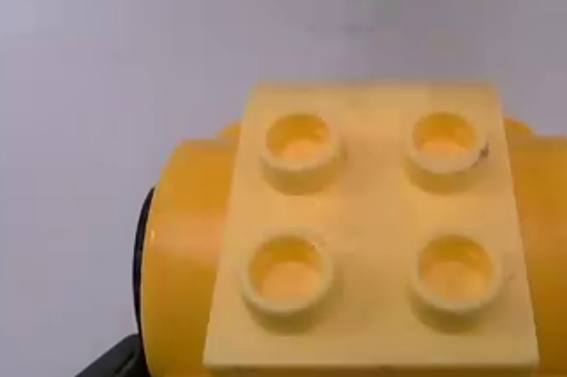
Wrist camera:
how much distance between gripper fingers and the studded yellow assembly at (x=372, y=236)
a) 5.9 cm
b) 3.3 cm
b)
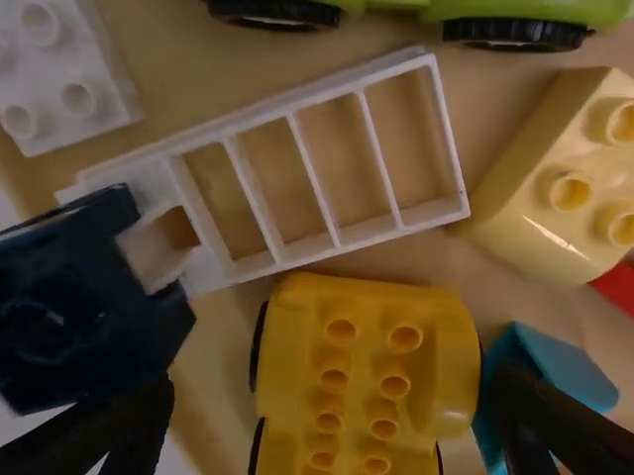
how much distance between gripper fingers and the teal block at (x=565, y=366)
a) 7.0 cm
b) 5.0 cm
a)
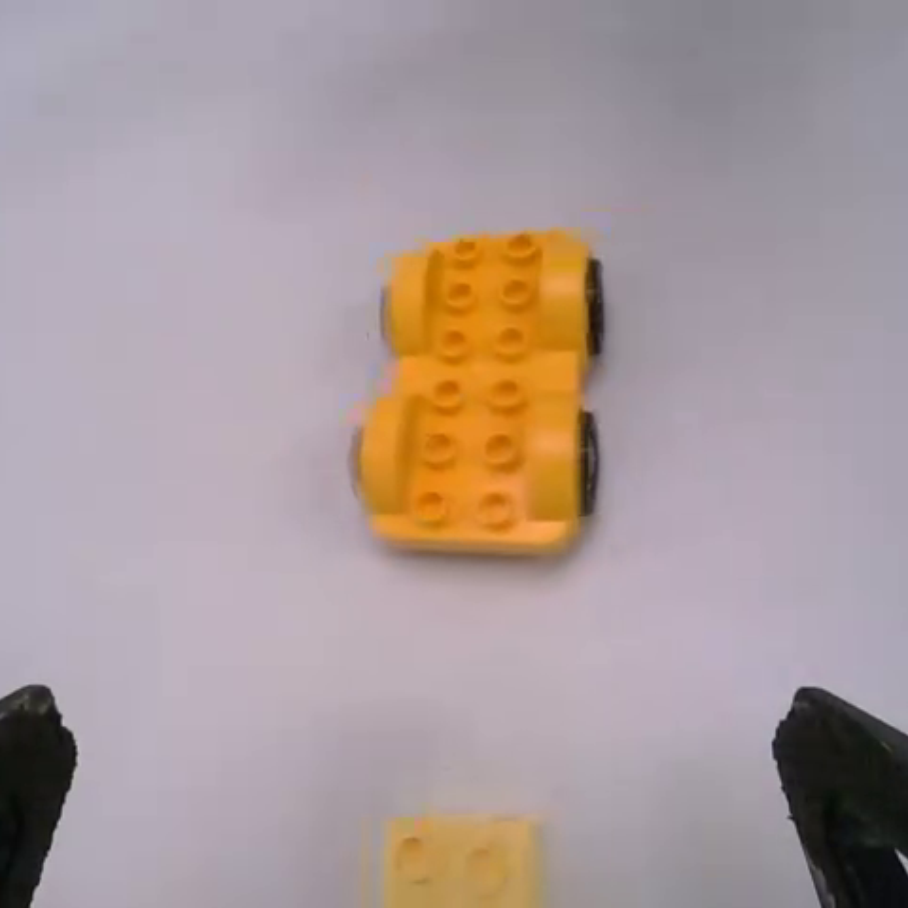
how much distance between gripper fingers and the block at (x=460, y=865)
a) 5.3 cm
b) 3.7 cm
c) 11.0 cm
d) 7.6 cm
d)
